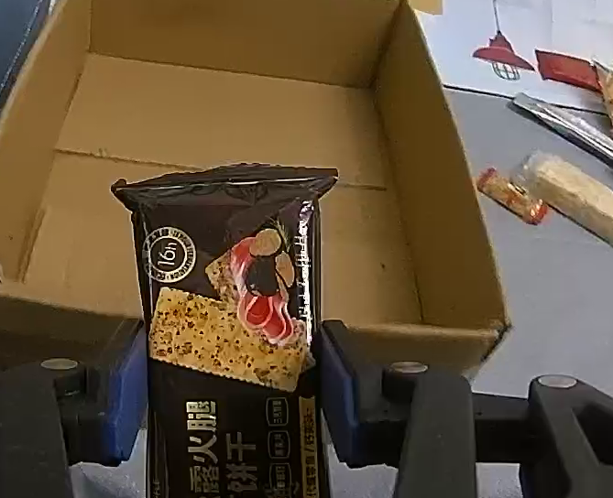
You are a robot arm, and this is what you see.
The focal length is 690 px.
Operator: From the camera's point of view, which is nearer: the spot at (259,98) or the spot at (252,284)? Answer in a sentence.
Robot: The spot at (252,284) sits closer.
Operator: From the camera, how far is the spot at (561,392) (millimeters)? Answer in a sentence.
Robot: I'd estimate 96 mm.
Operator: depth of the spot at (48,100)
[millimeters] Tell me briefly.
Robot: Somewhere near 455 mm.
